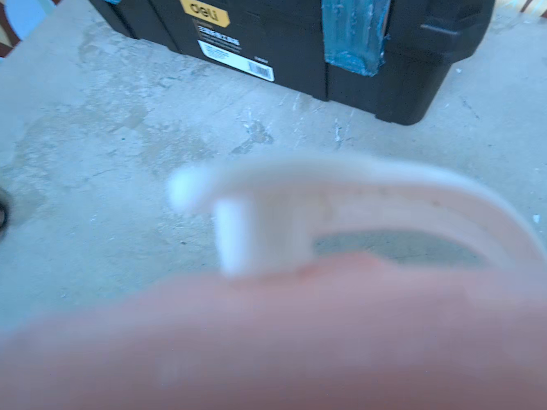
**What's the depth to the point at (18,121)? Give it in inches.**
approximately 14.1 inches

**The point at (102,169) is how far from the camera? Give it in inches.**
approximately 12.4 inches

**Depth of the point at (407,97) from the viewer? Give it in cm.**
approximately 22.5 centimeters

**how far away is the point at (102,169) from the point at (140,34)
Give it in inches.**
approximately 6.4 inches

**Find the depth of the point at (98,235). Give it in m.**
approximately 0.289 meters

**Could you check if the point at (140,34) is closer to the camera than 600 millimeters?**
yes

